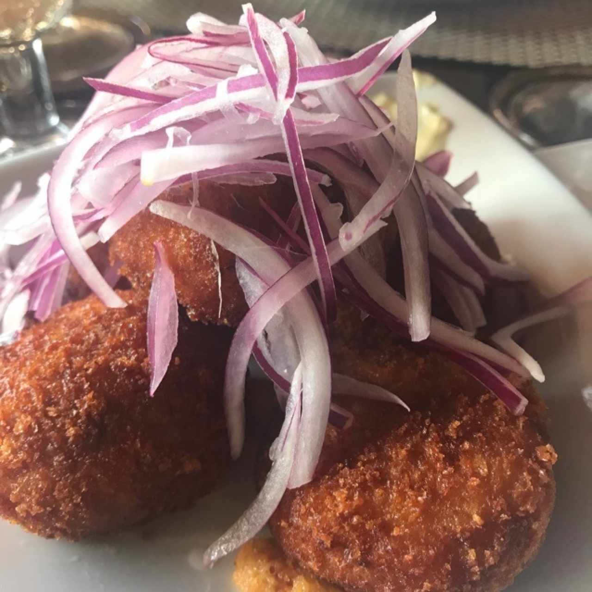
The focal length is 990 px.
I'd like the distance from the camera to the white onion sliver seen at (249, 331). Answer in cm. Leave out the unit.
19.3

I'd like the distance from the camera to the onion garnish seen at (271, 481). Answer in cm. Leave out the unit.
19.1

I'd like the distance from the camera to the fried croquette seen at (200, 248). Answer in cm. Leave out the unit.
19.9

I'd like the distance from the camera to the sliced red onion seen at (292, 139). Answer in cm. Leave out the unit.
18.8

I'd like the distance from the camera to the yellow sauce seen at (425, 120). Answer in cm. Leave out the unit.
30.1

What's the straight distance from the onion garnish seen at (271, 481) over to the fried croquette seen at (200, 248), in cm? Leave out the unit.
4.8

